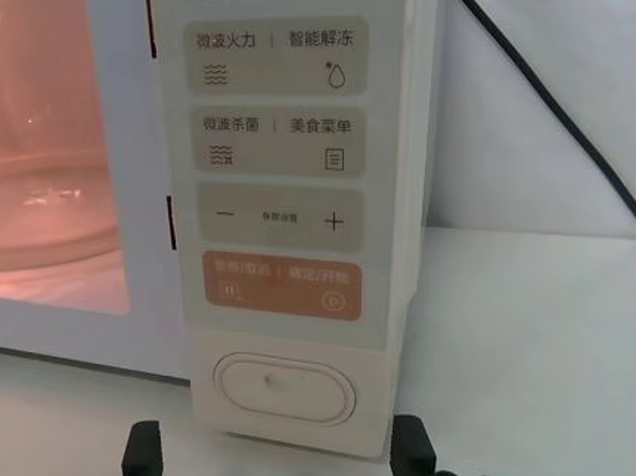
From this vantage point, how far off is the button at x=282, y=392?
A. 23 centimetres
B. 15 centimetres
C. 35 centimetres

A

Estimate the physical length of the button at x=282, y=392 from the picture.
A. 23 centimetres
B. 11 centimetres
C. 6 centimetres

C

